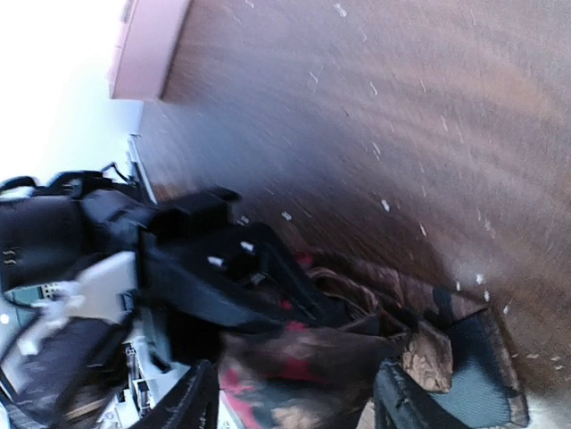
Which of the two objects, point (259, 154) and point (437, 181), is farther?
point (259, 154)

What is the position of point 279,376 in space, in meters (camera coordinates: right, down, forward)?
(-0.003, 0.055, 0.092)

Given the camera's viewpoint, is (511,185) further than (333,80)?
No

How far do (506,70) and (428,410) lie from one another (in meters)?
0.118

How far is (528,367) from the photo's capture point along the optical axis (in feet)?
0.264

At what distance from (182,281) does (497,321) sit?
12.7 centimetres

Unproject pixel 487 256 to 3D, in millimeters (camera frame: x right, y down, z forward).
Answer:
(76, 17, 99)

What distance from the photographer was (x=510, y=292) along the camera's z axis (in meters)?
0.090

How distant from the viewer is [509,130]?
90mm

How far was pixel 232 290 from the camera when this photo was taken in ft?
0.369

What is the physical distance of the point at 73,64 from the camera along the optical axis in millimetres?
460

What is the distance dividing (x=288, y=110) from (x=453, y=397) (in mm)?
186

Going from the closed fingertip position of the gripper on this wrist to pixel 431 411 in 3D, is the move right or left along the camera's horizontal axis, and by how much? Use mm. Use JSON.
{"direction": "right", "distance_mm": 32}

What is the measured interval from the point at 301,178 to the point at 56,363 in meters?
0.156

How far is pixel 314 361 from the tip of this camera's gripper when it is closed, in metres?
0.008

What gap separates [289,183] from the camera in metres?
0.190

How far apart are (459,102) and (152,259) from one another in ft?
0.479

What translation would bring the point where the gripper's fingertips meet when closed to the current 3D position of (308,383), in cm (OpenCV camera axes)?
(0.4, 0.2, -0.2)

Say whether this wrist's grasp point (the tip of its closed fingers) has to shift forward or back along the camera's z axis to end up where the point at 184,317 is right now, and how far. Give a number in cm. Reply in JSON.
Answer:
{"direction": "forward", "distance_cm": 3.5}

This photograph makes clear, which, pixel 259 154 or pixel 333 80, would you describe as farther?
pixel 259 154

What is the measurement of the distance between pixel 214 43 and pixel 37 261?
0.265m

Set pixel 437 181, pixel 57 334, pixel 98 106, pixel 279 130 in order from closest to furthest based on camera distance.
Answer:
pixel 57 334 → pixel 437 181 → pixel 279 130 → pixel 98 106

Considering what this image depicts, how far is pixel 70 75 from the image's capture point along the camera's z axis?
1.533ft

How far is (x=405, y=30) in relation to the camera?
12.1 cm

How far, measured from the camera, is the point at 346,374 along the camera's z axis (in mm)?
92

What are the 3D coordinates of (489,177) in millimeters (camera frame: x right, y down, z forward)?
(76, -13, 98)

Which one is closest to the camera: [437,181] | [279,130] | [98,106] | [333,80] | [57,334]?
[57,334]
